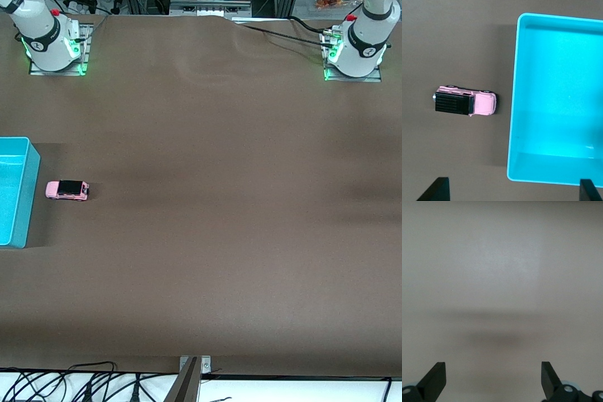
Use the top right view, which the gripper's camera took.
Robot, how far are your fingertips from the empty bin at (524, 107), in m? Just the number. Answer: 0.336
